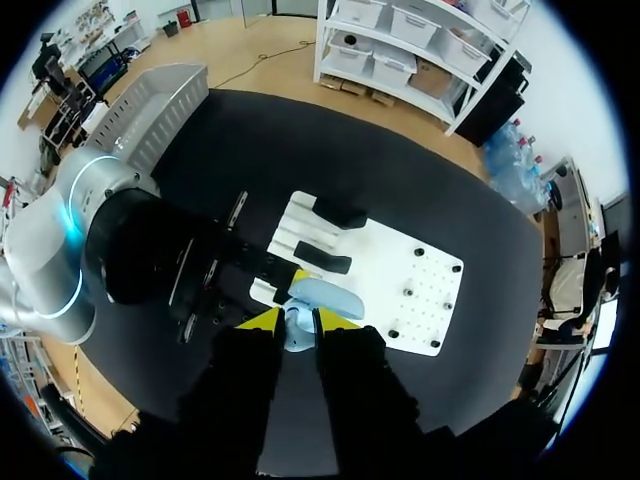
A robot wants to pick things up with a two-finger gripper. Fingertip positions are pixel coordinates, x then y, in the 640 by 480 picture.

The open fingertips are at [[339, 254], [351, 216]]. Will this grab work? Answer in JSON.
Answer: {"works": false, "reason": "finger_hits_object"}

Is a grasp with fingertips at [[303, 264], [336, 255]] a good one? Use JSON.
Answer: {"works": false, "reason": "too_narrow"}

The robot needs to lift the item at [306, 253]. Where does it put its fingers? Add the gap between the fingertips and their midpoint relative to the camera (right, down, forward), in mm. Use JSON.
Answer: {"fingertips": [[314, 275], [326, 244]], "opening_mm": 42, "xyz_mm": [16, 32, 259]}

